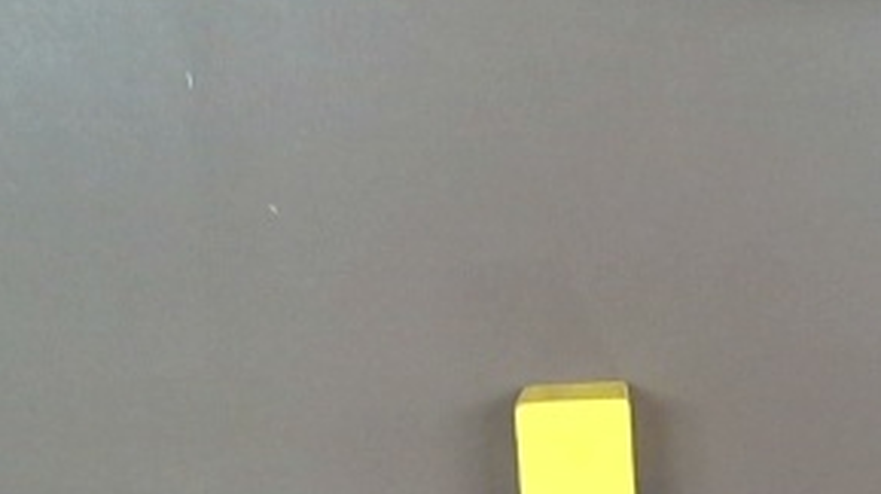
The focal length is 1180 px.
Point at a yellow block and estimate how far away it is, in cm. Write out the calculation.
Location: (580, 449)
Opposite edges: (517, 451), (636, 446)
Apparent size = √((636 - 517)² + (451 - 446)²) = 119 px
Actual size ≈ 5.1 cm
Distance from the camera = focal length × actual size / apparent size = 1180 × 5.1 / 119 = 50.6 cm
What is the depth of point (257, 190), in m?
0.544
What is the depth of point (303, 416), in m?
0.562
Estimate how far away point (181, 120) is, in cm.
53.9
